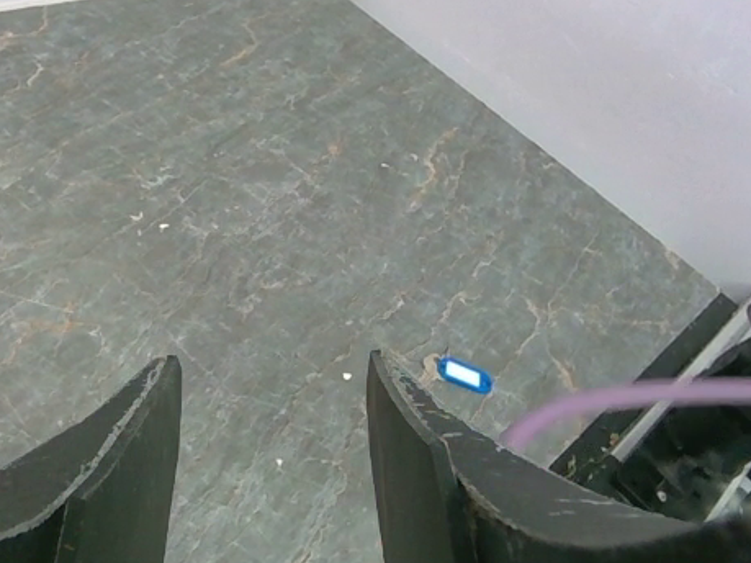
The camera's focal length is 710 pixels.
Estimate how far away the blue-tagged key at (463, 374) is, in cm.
59.0
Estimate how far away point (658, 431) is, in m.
0.577
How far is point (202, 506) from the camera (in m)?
0.458
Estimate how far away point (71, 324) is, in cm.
52.3
